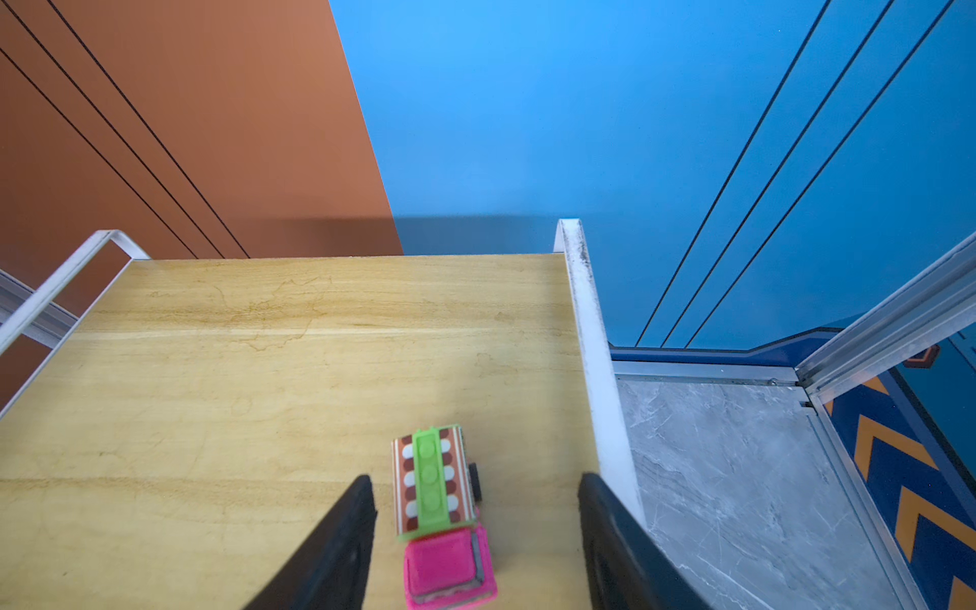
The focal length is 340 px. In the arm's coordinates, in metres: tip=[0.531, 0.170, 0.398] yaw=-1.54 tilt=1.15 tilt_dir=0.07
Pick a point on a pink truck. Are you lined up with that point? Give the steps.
Pink truck: pixel (440, 501)
Where the gripper would land if lowered vertically: (484, 514)
Error right in the picture ≈ -0.013 m
Error up in the picture ≈ 0.001 m
Picture right, in the arm's axes = (cos(yaw), sin(yaw)) = (cos(-1.54), sin(-1.54)) = (0.031, -1.000)
Picture up, in the arm's axes = (-sin(yaw), cos(yaw)) = (1.000, 0.031)
Move = error right × picture right + error up × picture up = -0.013 × (0.031, -1.000) + 0.001 × (1.000, 0.031) = (0.001, 0.013) m
New position = tip + move = (0.531, 0.170) + (0.001, 0.013) = (0.532, 0.183) m
Length of the move = √(0.001² + 0.013²) = 0.013 m
Lined up (within 0.02 m)? 0.013 < 0.02, so yes
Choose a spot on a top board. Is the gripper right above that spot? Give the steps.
Top board: pixel (237, 379)
Where the gripper would land if lowered vertically: (484, 514)
Error right in the picture ≈ -0.126 m
Error up in the picture ≈ 0.058 m
Picture right, in the arm's axes = (cos(yaw), sin(yaw)) = (cos(-1.54), sin(-1.54)) = (0.031, -1.000)
Picture up, in the arm's axes = (-sin(yaw), cos(yaw)) = (1.000, 0.031)
Move = error right × picture right + error up × picture up = -0.126 × (0.031, -1.000) + 0.058 × (1.000, 0.031) = (0.054, 0.128) m
New position = tip + move = (0.531, 0.170) + (0.054, 0.128) = (0.585, 0.298) m
Length of the move = √(0.054² + 0.128²) = 0.139 m
Lined up (within 0.02 m)? 0.139 ≥ 0.02, so no
